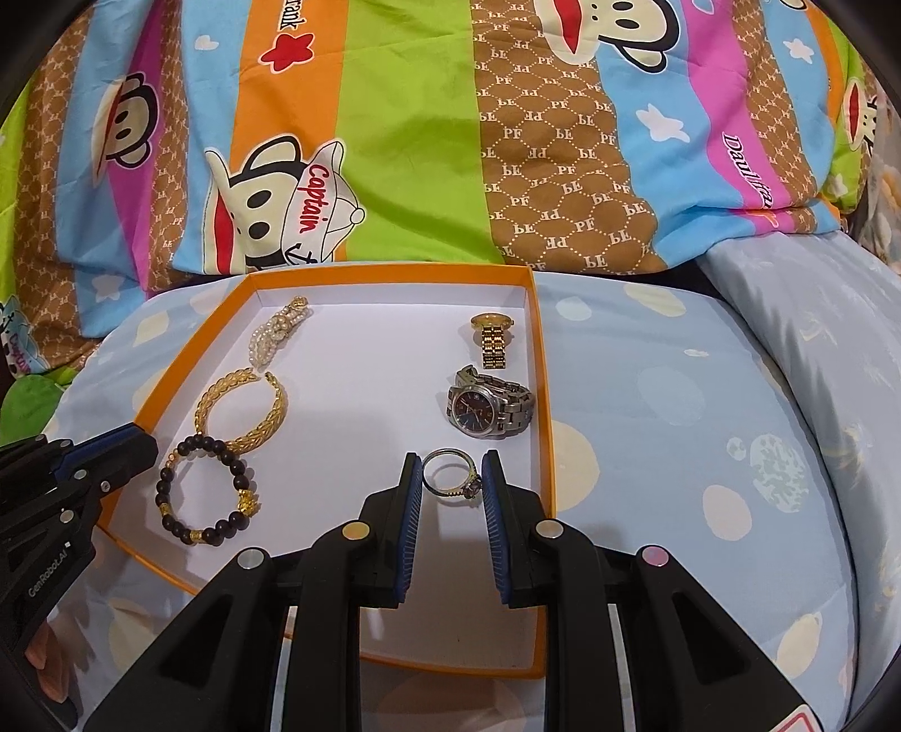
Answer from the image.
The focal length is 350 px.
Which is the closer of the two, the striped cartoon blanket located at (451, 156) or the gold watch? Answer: gold watch
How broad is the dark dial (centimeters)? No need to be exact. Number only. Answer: 2
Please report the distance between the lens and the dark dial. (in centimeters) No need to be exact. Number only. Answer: 15
